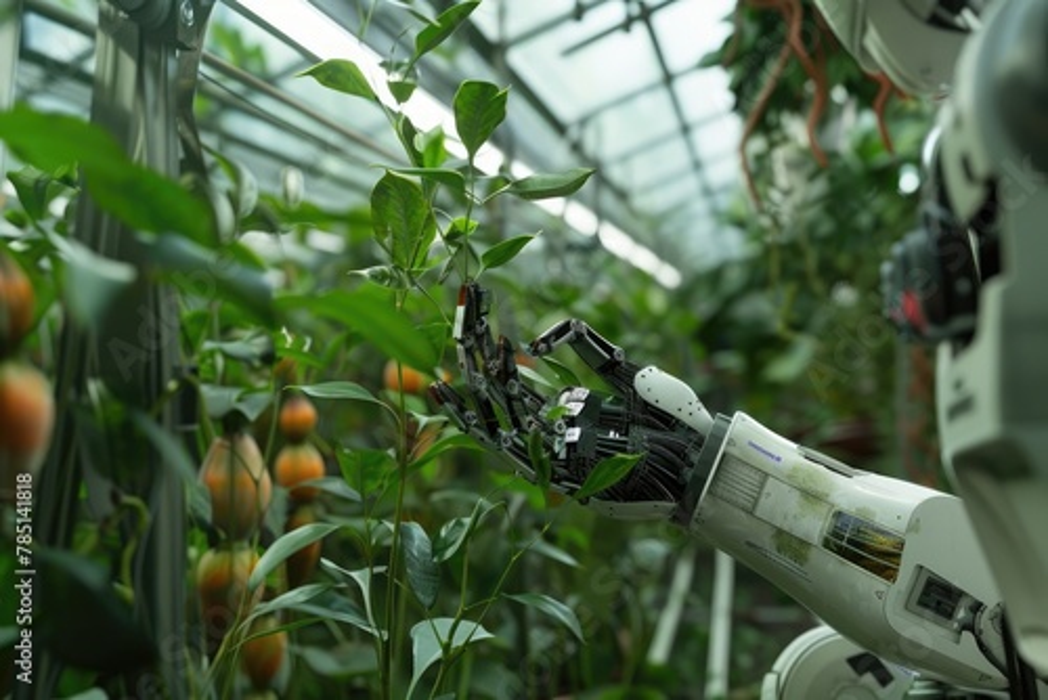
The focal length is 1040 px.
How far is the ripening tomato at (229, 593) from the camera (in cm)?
118.8
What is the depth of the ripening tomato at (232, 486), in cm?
121.2
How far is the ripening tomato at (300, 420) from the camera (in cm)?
137.2
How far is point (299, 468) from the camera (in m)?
1.391
